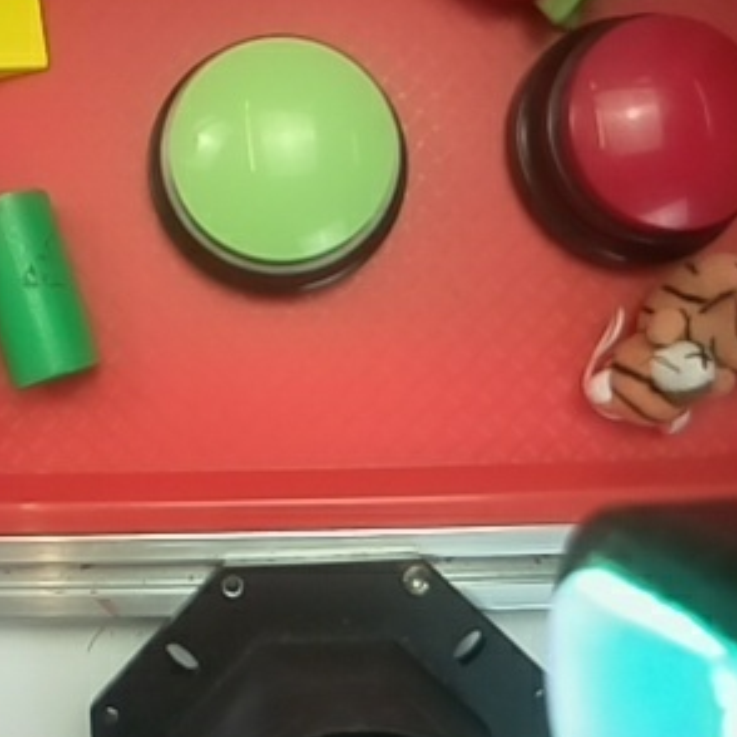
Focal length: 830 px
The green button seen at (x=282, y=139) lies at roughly 25 centimeters from the camera.
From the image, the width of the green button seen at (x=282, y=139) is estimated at 7 centimeters.
